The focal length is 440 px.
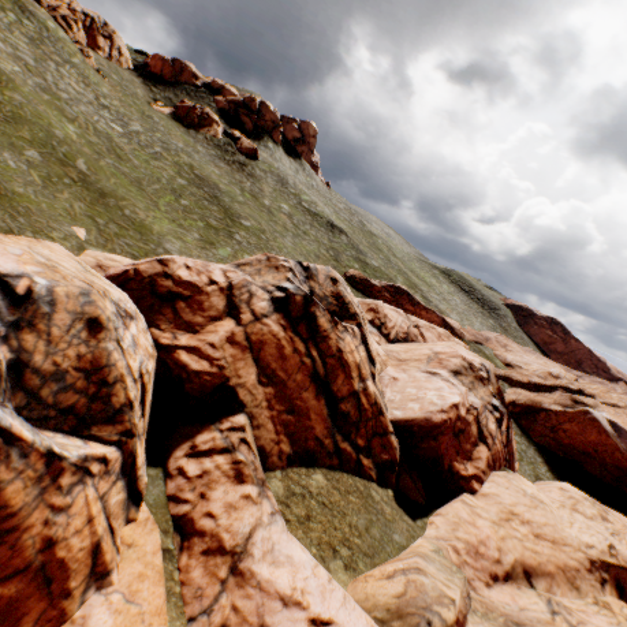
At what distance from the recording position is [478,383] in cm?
3110

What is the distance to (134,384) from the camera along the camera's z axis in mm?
14296

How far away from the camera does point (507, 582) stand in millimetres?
20636

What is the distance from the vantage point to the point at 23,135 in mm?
28856

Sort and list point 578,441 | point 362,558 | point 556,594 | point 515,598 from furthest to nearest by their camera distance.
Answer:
1. point 578,441
2. point 556,594
3. point 515,598
4. point 362,558

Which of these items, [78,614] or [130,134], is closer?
[78,614]

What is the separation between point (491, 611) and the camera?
18968mm

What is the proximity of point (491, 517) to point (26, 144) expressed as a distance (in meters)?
35.3

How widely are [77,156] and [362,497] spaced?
29.1 metres

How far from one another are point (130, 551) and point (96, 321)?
677cm

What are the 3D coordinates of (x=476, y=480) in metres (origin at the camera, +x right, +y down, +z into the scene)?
(9.88, 9.98, 25.97)

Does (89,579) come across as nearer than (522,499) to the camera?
Yes

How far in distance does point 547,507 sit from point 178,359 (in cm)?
2308

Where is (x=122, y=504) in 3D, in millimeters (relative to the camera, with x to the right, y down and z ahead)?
(-5537, 5573, 13597)

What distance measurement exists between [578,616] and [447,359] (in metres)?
16.6

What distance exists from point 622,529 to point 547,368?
3396cm

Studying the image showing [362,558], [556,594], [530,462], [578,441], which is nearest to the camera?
[362,558]

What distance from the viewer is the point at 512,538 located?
2239 centimetres

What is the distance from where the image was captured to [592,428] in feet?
127

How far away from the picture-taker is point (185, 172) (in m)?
44.9

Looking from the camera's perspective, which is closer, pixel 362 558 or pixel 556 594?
pixel 362 558

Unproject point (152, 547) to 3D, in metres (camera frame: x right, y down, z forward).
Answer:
(-4.88, 7.15, 14.24)

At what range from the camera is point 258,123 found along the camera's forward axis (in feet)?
222
